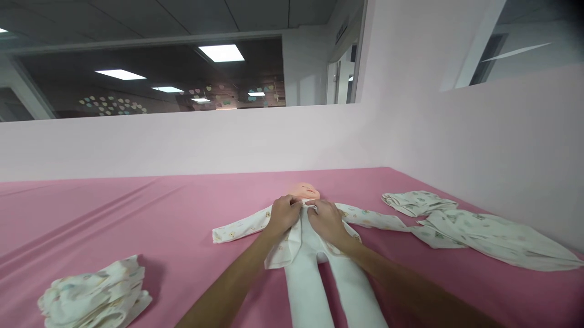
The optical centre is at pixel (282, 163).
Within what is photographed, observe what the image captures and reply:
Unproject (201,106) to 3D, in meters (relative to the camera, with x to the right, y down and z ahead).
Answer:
(-1.200, -1.125, 2.156)

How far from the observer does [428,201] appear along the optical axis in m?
0.485

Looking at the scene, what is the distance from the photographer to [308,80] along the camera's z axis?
182.4 centimetres

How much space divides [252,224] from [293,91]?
2147 millimetres

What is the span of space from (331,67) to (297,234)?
223.5cm

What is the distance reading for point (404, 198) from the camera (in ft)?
1.680

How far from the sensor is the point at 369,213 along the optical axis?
41.8cm

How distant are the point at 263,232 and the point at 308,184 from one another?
0.276 meters

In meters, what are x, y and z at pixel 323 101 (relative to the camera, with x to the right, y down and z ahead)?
(0.552, -1.103, 1.942)

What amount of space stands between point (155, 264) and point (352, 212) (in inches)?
20.51

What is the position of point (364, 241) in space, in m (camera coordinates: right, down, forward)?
(0.210, 0.265, 0.374)

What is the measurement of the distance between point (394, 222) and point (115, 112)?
4.051 metres

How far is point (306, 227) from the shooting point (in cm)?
33.3

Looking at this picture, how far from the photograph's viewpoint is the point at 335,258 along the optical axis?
273mm

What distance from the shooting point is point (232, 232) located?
391 mm

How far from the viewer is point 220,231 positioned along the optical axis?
418 millimetres

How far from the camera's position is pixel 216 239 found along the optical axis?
38.2 centimetres

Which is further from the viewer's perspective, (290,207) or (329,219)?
(290,207)

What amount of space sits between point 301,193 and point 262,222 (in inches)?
6.26
